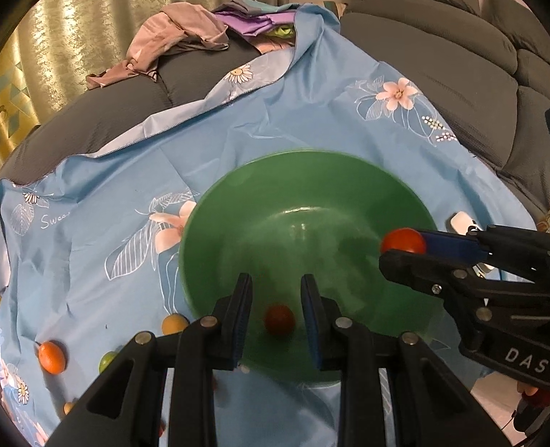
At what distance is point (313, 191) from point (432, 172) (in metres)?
0.259

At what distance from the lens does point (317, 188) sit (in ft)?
0.795

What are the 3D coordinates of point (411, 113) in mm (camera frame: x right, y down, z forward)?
(318, -259, 397)

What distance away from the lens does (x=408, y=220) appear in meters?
0.177

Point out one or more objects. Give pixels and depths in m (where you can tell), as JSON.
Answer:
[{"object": "green bowl", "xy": [221, 205], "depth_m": 0.200}, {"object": "green fruit", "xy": [108, 361]}, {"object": "blue cloth", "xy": [314, 116], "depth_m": 0.449}]

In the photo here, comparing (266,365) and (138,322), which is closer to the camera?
(266,365)

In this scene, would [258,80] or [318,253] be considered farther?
[258,80]

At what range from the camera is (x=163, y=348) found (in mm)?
64

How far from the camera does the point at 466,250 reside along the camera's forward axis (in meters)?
0.093

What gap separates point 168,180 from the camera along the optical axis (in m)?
0.317

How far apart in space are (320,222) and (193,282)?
153 mm

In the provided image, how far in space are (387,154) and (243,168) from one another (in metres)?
0.283

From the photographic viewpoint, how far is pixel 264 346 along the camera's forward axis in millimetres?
138

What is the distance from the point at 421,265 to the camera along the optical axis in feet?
0.290

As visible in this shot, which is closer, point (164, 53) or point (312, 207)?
point (312, 207)

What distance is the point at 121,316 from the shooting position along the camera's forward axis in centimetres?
19.1

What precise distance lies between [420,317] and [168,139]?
0.515 m

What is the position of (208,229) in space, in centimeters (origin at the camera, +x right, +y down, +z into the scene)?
(-5.9, 0.5, 18.8)
